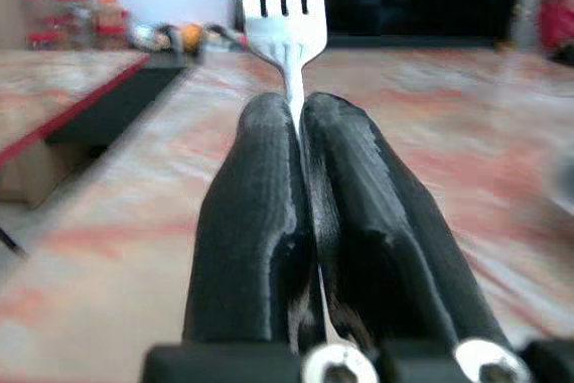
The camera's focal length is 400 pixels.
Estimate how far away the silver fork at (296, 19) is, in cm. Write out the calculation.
Physical size ≈ 2.4 cm
Edges: (245, 23), (325, 17)
Apparent size = sqrt((325 - 245)^2 + (23 - 17)^2) = 80 px
Depth = focal length * physical size / apparent size = 400 * 2.4 / 80 = 12.0 cm
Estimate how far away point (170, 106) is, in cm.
62.4
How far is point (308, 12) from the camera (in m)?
0.119
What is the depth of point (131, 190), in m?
0.388
